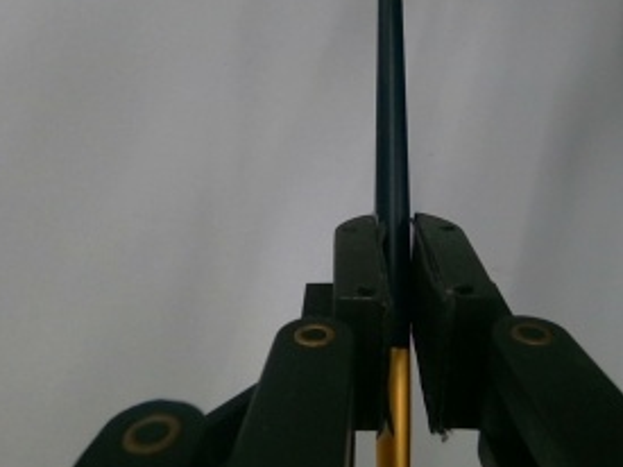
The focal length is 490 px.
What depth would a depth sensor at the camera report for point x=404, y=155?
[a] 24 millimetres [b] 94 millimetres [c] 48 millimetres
b
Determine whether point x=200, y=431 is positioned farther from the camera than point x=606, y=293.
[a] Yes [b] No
b
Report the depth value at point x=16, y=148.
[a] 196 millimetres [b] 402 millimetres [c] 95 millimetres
a
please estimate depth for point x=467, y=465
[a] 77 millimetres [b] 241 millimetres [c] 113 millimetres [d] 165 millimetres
d
